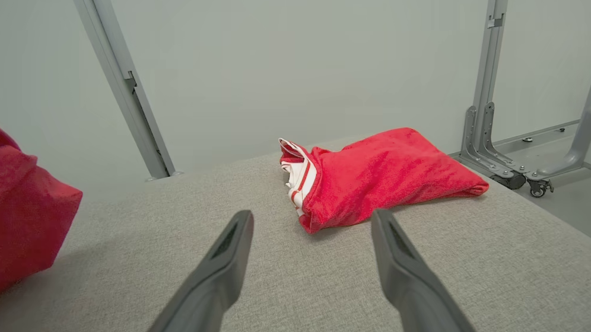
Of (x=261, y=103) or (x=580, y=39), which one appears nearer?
(x=261, y=103)

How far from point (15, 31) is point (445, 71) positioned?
3.531 ft

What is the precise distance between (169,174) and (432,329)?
862 millimetres

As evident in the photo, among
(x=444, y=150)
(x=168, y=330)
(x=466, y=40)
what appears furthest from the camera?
(x=444, y=150)

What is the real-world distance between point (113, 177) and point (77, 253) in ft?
1.816

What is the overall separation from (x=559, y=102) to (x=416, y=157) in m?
1.170

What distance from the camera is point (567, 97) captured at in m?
1.081

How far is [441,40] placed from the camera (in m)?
0.862

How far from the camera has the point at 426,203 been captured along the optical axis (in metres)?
0.309

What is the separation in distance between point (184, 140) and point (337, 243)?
0.640m

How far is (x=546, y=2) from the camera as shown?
890mm

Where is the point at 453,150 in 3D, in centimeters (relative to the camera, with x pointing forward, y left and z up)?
(103.8, -56.4, 5.4)

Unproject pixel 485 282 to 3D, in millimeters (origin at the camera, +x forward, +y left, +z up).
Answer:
(214, -147, -90)

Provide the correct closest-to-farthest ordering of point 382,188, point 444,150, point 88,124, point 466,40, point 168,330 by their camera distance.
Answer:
1. point 168,330
2. point 382,188
3. point 88,124
4. point 466,40
5. point 444,150

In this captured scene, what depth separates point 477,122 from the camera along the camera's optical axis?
3.290ft

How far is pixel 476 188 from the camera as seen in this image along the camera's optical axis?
0.308m

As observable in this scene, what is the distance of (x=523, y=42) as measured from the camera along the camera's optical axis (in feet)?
3.063

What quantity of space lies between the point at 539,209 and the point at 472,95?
2.586 ft

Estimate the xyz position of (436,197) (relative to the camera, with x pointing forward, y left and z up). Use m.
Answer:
(0.311, -0.152, -0.034)

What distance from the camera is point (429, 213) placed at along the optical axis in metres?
0.294

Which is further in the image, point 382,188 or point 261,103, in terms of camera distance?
point 261,103

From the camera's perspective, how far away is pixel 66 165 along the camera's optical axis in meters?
0.750

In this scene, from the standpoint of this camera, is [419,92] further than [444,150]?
No
